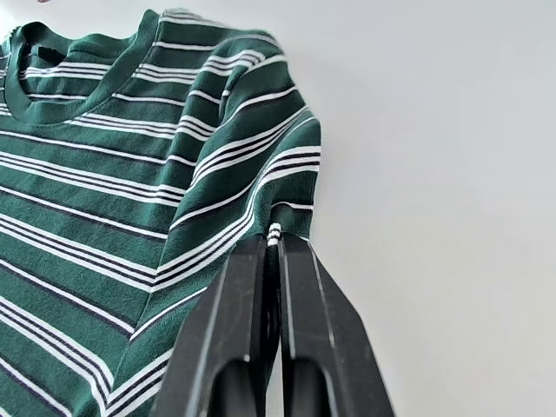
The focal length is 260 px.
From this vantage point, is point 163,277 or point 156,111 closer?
point 163,277

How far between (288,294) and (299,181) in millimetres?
64

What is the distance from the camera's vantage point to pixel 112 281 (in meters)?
0.128

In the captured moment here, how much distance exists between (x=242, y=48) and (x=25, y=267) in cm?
17.1

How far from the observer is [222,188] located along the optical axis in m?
0.125

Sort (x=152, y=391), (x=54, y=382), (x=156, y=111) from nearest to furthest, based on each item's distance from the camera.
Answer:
(x=152, y=391)
(x=54, y=382)
(x=156, y=111)

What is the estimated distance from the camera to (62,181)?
0.528ft

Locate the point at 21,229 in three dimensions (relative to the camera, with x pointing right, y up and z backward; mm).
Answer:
(-150, -3, -154)

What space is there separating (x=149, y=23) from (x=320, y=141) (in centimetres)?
15.4

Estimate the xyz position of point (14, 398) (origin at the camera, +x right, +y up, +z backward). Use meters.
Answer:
(-0.125, -0.083, -0.121)

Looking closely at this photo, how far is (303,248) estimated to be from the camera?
8.5cm

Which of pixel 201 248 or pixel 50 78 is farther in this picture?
pixel 50 78

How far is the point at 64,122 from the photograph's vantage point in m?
0.178

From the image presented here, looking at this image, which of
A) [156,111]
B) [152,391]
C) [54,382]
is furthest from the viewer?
[156,111]

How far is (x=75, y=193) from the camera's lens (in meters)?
0.155

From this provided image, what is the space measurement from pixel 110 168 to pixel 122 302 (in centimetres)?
8.1

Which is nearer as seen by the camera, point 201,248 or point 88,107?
point 201,248

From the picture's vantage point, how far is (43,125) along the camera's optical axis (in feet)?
0.600

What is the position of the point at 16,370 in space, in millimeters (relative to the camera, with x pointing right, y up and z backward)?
(-126, -71, -125)

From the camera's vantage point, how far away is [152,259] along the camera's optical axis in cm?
12.7

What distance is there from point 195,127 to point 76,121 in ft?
0.311

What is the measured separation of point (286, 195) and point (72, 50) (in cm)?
20.7

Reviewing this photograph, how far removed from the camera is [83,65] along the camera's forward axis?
7.38 inches
